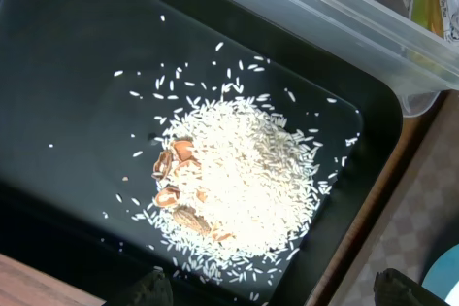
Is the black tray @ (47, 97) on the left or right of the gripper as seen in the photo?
left
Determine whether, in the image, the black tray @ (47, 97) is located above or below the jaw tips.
above
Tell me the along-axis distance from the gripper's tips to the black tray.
approximately 13.9 cm
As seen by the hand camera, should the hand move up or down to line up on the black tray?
up
